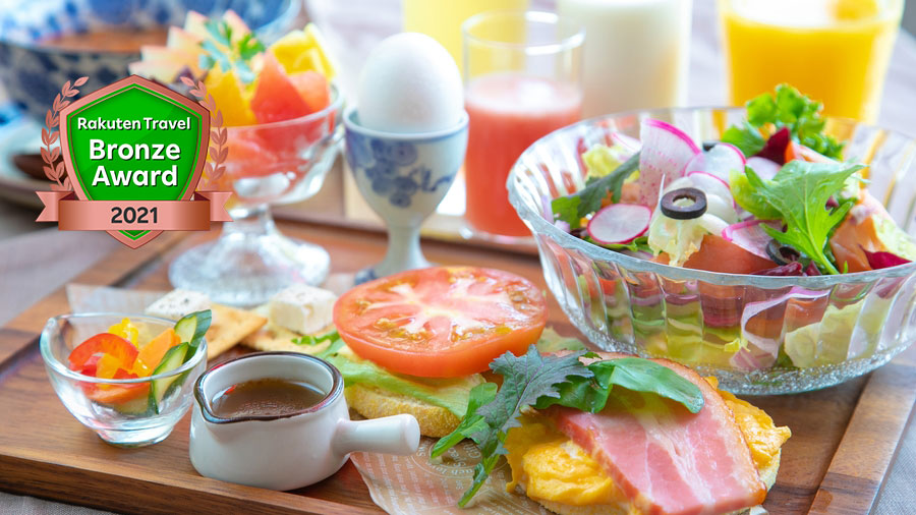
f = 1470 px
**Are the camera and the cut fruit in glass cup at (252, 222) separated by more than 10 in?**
yes

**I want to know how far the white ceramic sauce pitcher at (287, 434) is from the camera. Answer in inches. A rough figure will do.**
That's 19 in.

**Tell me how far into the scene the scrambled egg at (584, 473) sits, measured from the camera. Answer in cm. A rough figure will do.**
Somewhere near 46 cm.

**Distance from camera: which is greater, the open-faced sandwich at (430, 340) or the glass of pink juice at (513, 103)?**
The glass of pink juice is the farther one.

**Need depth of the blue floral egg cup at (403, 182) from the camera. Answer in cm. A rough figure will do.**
59 cm from the camera.

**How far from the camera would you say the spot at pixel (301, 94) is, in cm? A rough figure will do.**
Somewhere near 58 cm.

